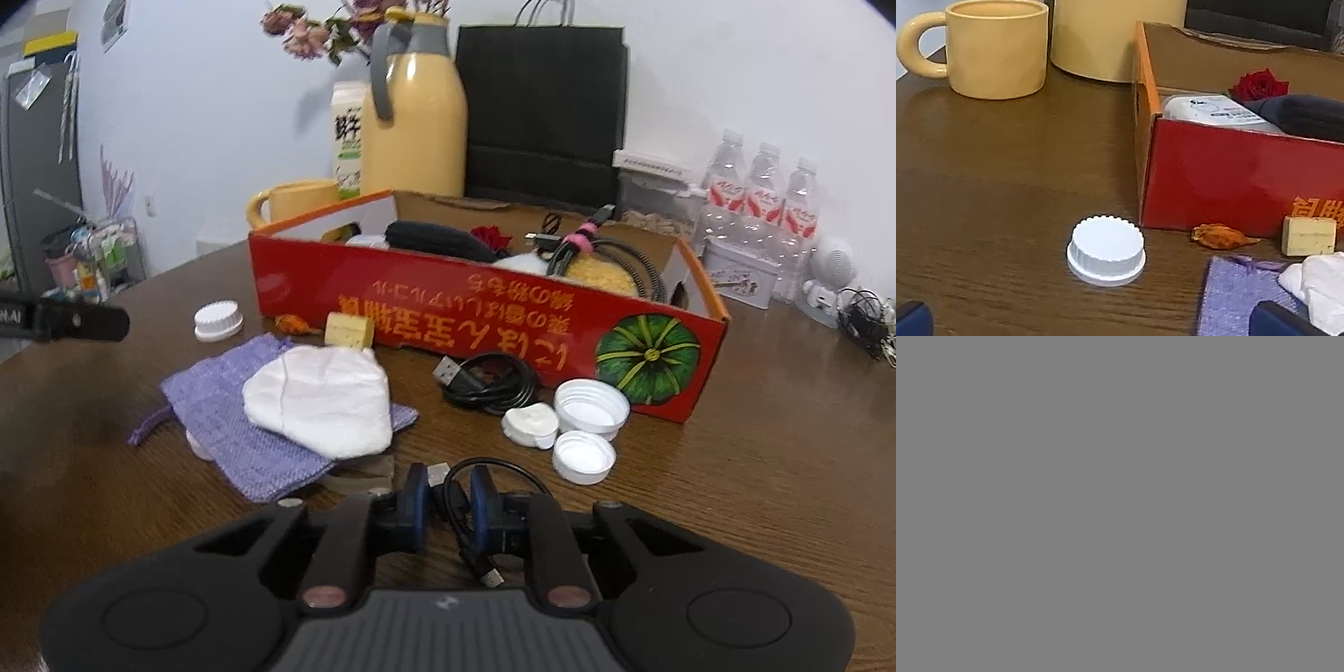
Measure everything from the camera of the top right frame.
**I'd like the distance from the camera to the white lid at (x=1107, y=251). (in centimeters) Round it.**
approximately 25 cm

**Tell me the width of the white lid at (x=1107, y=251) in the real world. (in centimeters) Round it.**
approximately 4 cm

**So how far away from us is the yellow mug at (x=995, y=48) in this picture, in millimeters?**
approximately 413 mm

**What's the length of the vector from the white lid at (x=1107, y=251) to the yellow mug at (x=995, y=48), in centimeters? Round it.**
approximately 24 cm

